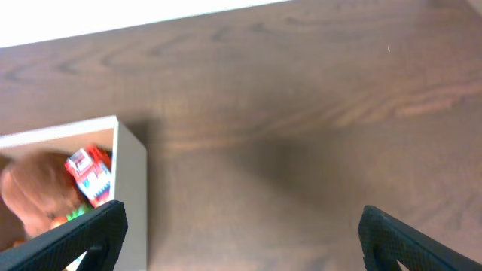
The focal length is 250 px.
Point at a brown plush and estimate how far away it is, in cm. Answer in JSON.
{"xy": [42, 196], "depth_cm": 30.2}
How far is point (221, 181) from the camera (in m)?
0.373
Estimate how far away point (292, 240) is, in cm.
32.9
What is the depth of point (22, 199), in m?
0.297
